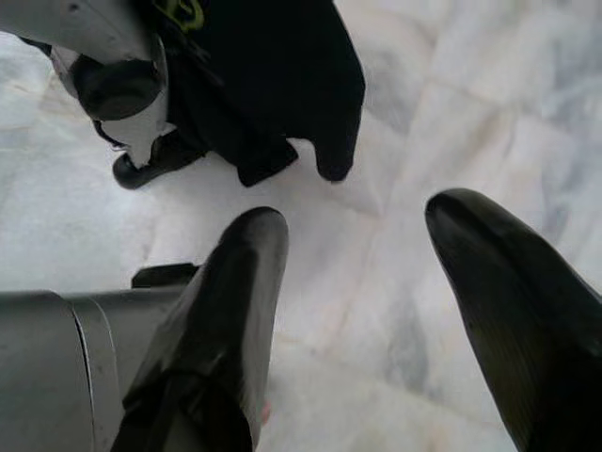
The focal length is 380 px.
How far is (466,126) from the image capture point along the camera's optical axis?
0.749 meters

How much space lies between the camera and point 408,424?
0.653m

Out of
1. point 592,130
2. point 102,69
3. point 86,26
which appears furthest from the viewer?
point 592,130

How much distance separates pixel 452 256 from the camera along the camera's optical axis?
0.089 m

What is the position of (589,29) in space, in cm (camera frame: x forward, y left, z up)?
(83.6, -63.9, 42.3)

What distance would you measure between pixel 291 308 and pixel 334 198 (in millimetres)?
215

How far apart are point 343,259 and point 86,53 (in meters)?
0.505

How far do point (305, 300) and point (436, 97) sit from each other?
0.479m

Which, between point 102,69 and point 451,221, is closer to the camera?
point 451,221

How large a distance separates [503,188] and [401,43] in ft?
1.174

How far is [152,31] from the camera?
1.076 feet

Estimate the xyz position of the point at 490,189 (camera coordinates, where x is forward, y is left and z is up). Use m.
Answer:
(0.729, -0.366, 0.059)

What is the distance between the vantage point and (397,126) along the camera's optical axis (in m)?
0.736

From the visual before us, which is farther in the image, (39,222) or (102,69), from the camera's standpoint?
(39,222)

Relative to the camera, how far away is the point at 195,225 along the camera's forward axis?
66.9 centimetres

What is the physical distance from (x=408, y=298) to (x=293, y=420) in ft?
0.962

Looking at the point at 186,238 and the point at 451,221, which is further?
the point at 186,238

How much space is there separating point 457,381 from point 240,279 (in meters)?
0.724

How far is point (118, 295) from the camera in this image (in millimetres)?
195

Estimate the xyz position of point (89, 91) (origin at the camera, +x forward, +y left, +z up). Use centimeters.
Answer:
(33.1, 18.9, 11.4)

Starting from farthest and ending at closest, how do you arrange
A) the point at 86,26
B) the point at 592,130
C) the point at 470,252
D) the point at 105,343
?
the point at 592,130 > the point at 86,26 > the point at 105,343 > the point at 470,252

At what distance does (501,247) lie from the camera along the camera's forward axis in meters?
0.071

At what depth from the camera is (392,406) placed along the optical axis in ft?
2.150
